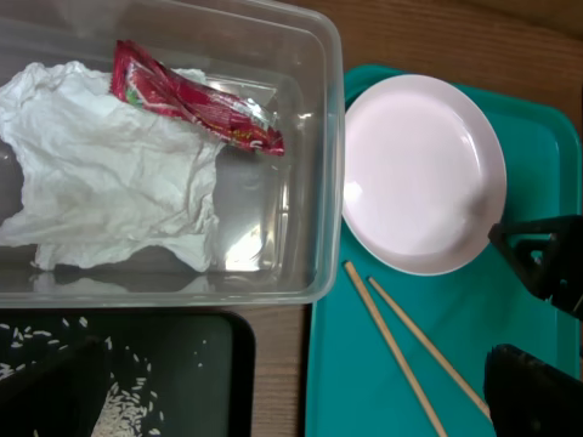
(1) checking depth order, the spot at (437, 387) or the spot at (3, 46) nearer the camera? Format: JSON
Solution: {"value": "spot at (3, 46)"}
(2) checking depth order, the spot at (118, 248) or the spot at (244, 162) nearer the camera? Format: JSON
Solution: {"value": "spot at (118, 248)"}
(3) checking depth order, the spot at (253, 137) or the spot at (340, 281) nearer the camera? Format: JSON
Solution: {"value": "spot at (253, 137)"}
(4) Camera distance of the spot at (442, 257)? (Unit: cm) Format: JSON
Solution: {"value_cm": 37.7}
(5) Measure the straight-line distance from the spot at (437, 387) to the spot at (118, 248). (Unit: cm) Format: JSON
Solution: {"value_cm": 31.1}
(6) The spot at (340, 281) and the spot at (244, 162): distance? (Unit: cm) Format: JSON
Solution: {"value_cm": 13.4}
